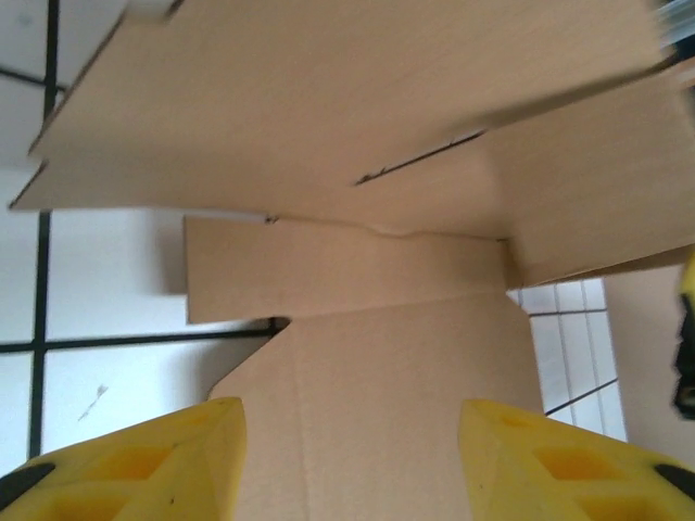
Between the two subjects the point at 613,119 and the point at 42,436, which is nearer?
the point at 613,119

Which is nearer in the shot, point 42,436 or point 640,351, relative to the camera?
point 42,436

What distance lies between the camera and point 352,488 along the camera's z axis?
9.34 inches

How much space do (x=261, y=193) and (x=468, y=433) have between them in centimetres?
12.7

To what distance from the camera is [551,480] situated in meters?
0.061

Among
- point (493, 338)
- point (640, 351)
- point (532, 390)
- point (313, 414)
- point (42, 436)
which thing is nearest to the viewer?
point (42, 436)

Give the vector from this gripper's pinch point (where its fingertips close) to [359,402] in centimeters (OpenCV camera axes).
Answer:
(0.7, 4.7, 15.6)

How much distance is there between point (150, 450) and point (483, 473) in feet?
0.196

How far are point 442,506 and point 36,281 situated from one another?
271mm

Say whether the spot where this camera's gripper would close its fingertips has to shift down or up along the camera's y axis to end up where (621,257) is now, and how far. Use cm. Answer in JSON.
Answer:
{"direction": "up", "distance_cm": 3.6}

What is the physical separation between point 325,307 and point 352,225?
0.177 feet

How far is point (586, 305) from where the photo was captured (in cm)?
57.2

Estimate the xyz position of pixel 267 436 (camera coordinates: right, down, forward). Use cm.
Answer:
(-3.7, 8.4, 20.6)

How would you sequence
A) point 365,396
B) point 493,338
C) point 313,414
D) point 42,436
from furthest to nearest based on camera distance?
1. point 493,338
2. point 365,396
3. point 313,414
4. point 42,436

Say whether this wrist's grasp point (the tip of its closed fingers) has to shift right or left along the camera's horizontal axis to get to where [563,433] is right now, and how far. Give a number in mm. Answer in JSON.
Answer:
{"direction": "right", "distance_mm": 36}

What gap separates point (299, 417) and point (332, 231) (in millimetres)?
103

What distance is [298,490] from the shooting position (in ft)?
0.699

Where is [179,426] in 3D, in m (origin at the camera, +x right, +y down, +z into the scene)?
(-0.030, 0.029, 0.077)

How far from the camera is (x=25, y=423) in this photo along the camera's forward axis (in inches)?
5.70

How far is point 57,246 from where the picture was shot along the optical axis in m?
0.159

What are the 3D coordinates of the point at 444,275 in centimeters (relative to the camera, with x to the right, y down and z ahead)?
(7.6, 0.9, 32.8)

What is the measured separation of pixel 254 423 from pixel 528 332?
0.310m

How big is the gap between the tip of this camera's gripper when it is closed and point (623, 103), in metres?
0.110

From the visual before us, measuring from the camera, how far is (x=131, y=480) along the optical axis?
6.1 centimetres

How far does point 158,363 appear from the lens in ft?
0.584

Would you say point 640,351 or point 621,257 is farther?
point 640,351

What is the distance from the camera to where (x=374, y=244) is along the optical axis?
0.273 m
